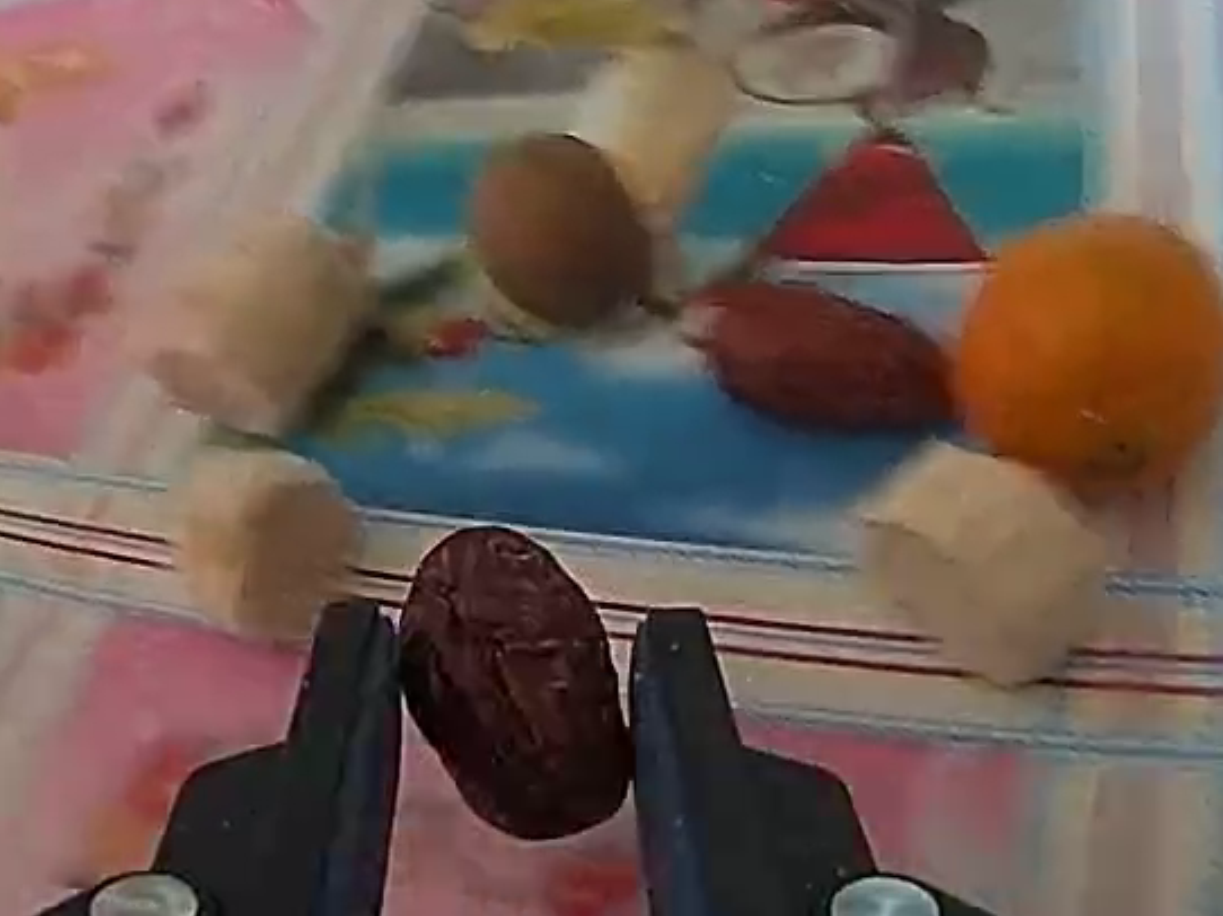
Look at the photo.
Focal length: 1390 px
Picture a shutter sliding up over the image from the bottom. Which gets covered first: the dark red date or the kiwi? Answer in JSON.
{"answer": "the dark red date"}
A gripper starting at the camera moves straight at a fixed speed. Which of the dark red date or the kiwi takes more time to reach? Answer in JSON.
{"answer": "the kiwi"}
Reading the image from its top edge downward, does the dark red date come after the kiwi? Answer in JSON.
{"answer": "yes"}
